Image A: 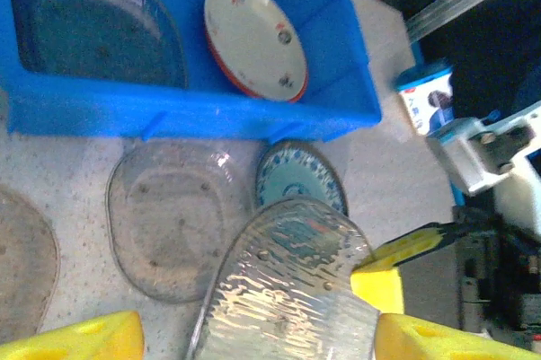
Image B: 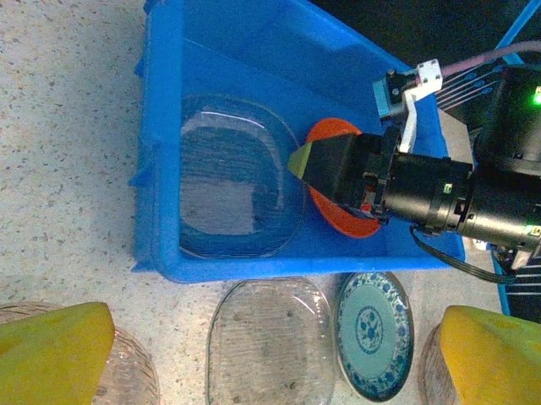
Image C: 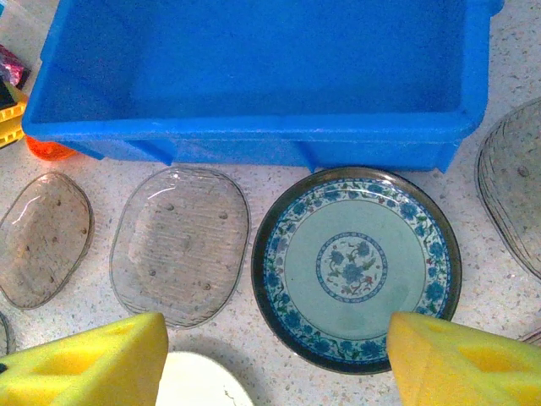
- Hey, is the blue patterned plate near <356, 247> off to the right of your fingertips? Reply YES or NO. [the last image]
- YES
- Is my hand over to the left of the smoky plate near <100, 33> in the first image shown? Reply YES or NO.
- NO
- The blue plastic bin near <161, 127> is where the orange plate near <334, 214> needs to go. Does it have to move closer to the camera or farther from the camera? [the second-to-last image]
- Closer
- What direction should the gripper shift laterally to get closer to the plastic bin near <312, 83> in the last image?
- Right
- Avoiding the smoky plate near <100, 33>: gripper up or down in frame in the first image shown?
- Down
